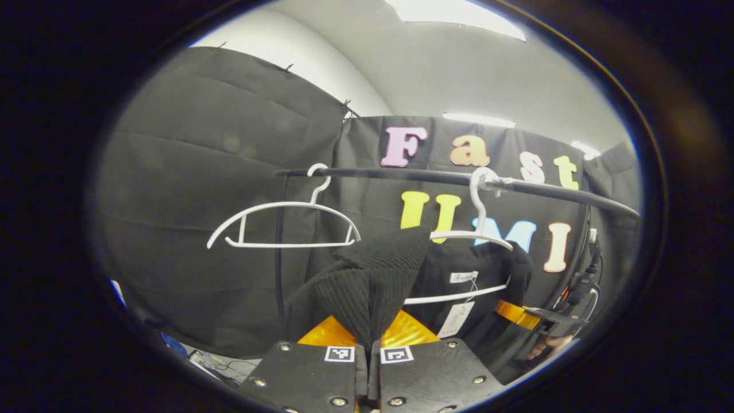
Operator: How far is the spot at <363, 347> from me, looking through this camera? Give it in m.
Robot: 0.068 m
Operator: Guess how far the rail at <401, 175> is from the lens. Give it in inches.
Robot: 10.1 in
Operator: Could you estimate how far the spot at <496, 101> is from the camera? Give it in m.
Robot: 1.592 m
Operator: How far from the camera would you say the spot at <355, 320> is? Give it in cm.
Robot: 8.2 cm
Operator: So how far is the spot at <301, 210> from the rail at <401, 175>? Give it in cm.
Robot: 88.3 cm
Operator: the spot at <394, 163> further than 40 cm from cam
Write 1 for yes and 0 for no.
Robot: 1
